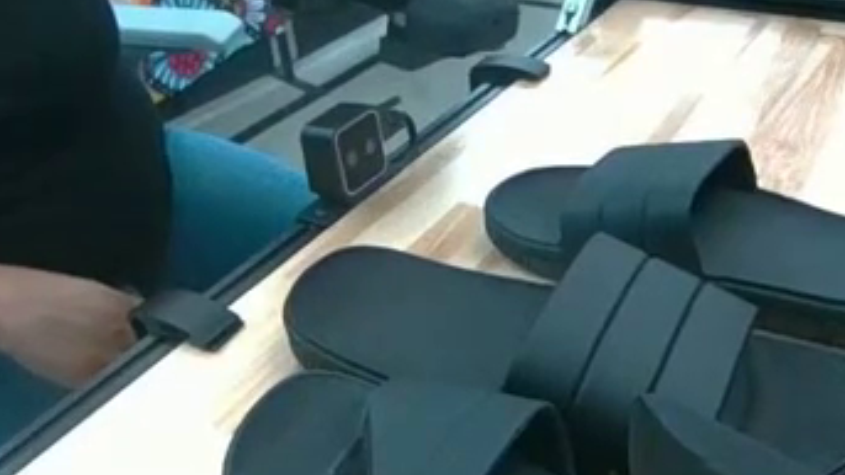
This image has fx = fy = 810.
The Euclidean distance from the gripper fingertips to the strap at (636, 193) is 0.291 m.
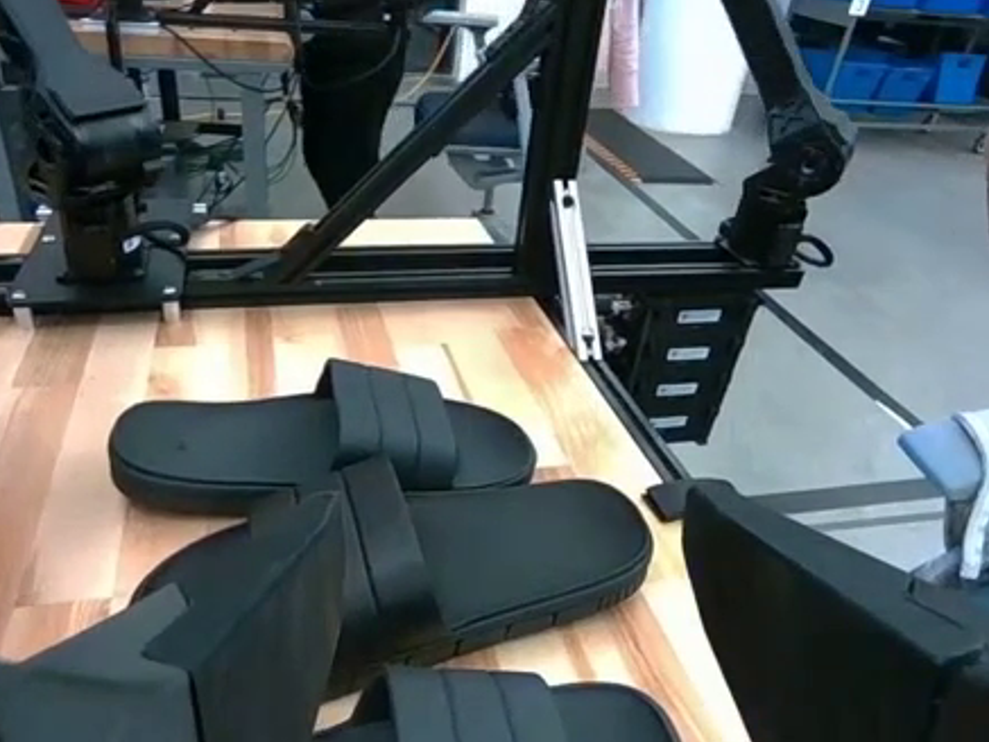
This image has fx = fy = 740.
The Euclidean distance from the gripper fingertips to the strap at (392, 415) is 0.300 m.
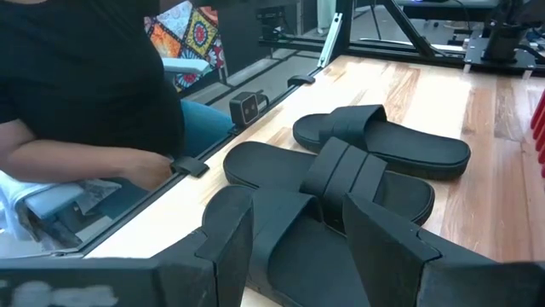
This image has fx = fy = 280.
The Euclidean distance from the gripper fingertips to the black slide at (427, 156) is 0.308 m.
